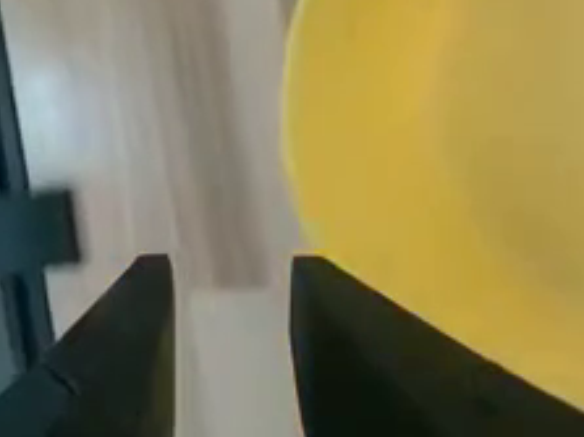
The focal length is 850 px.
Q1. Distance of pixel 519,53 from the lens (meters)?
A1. 0.193 m

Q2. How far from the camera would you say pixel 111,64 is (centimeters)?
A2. 24.5 cm

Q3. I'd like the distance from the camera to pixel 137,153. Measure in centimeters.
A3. 24.5 cm

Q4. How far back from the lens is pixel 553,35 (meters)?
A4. 0.190 m

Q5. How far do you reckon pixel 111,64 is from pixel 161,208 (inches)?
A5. 1.8 in

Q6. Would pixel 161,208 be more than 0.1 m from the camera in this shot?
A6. yes

